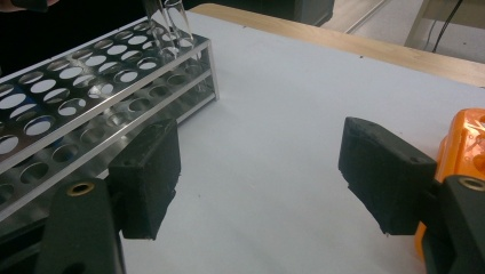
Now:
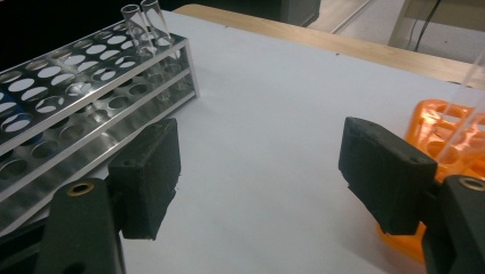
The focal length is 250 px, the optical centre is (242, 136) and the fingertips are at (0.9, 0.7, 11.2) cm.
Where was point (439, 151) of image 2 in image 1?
out of view
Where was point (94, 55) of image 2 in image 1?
[115, 56]
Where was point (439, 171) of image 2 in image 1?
out of view
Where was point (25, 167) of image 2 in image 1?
[47, 171]
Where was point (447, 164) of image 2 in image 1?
out of view
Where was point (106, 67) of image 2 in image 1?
[128, 69]
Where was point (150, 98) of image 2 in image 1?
[171, 101]
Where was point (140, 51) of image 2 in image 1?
[161, 52]
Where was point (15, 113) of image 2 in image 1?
[38, 115]
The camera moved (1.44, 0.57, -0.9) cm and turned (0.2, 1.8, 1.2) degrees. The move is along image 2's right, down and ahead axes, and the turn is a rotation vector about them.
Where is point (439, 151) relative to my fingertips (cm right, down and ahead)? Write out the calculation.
In image 1: out of view, so can't triangulate
Estimated depth ≈ 16.8 cm
Right of the camera ≈ 13.4 cm
Down from the camera ≈ 1.0 cm
Offset = (right, down, depth) - fingertips = (13.4, 1.0, 16.8) - (0.9, 0.7, 11.2) = (12.5, 0.3, 5.6) cm
Between the fingers? no
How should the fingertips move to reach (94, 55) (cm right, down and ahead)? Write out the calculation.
In image 1: (115, 56)
Lens distortion: small
Corrected for the turn = (115, 56) rotated by (-0.2, -1.8, -1.2) degrees = (103, 58)
Parallax in x = 103 - 94 = 9 px, too small to triangulate
Estimated depth ≈ 23.4 cm
Right of the camera ≈ -14.0 cm
Down from the camera ≈ -7.7 cm
Offset = (right, down, depth) - fingertips = (-14.0, -7.7, 23.4) - (0.9, 0.7, 11.2) = (-14.9, -8.4, 12.2) cm
Between the fingers? no
